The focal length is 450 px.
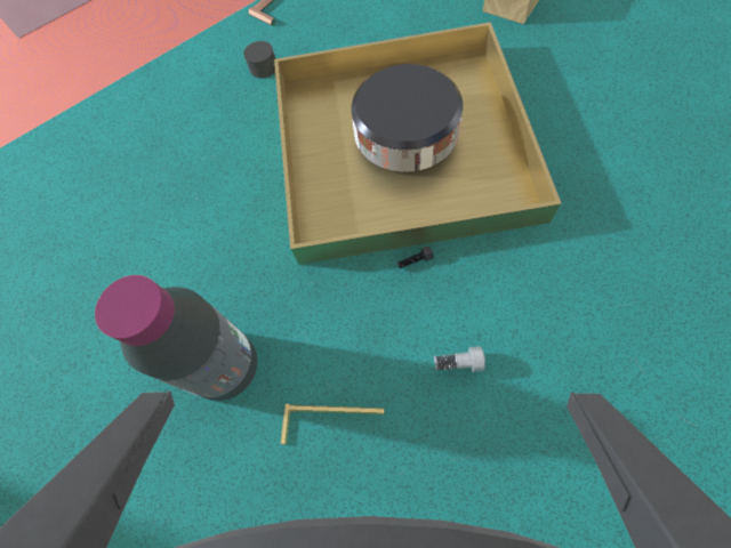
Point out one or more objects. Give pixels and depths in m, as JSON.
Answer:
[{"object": "can", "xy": [407, 118], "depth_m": 0.334}, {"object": "cap", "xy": [260, 59], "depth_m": 0.400}, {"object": "tray", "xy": [388, 198], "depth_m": 0.348}, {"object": "bottle", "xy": [176, 338], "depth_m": 0.215}, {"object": "bolt", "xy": [462, 360], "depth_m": 0.283}, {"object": "hex key", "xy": [322, 409], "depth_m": 0.286}]

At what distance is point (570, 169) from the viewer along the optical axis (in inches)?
13.75

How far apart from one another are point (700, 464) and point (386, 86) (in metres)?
0.32

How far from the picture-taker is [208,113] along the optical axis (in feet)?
1.32

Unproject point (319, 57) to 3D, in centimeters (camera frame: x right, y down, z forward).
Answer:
(-4.0, -18.6, 38.9)

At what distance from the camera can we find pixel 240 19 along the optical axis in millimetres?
452

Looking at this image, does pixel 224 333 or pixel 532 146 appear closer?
pixel 224 333

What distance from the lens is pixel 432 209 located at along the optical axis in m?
0.34

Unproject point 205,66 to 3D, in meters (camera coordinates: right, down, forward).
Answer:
(-0.152, -0.196, 0.428)

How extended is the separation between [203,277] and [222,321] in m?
0.10

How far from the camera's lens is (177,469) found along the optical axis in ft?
0.92

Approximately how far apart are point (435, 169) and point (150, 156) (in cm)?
24.3

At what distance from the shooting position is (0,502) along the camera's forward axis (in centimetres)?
28.2

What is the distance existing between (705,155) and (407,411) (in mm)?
298

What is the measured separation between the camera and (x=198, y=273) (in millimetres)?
337

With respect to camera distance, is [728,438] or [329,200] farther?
[329,200]

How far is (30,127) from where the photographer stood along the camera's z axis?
49.85 inches

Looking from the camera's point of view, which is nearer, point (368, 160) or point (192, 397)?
point (192, 397)
